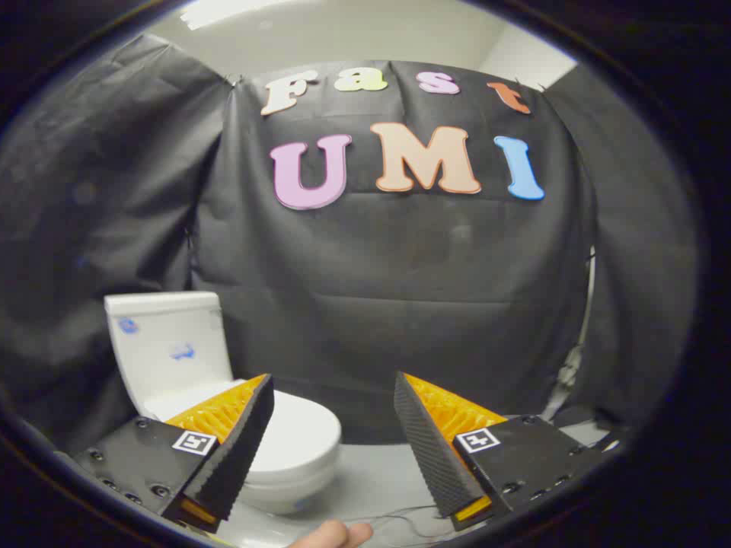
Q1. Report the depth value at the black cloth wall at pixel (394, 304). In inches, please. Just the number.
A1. 28.8

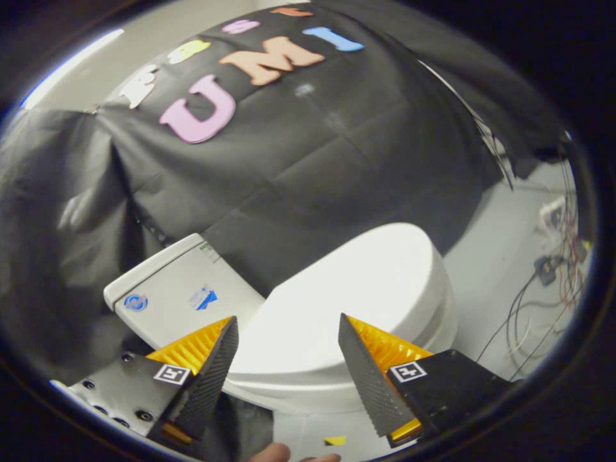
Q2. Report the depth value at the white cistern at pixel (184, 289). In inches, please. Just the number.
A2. 15.2

